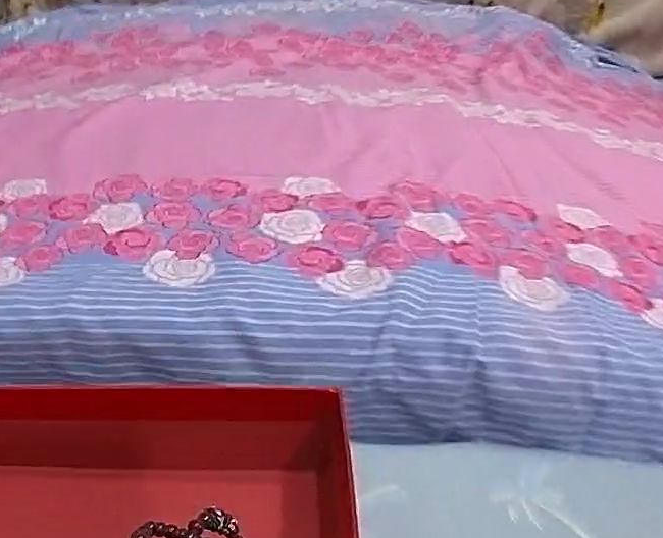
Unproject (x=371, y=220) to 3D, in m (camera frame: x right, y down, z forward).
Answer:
(0.025, -0.030, 0.386)

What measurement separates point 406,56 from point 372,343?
21.60 inches

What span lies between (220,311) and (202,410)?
7.0 cm

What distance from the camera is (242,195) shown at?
405 mm

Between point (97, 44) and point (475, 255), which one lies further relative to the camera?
point (97, 44)

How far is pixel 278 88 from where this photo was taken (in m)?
0.61

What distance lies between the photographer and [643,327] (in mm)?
332

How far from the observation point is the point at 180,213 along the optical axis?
0.38 m

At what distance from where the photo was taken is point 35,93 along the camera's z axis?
0.60m

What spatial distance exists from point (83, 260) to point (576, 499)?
28.2 cm

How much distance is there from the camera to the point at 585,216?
0.44m

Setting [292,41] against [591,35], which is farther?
[591,35]

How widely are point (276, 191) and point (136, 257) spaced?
11.2 cm

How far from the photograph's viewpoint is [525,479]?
0.27 m

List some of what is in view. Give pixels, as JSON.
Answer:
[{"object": "red box", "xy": [343, 529]}]

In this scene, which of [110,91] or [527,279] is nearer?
[527,279]

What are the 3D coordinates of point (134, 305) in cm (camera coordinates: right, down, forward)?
(-9.7, 1.7, 30.1)

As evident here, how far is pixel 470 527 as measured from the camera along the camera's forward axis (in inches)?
9.65
